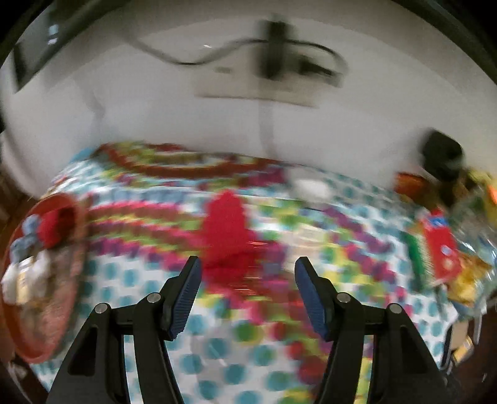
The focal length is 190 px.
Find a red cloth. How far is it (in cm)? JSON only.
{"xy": [228, 227], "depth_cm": 18.4}
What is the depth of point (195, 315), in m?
0.177
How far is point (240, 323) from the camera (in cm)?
17.4
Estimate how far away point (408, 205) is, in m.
0.275
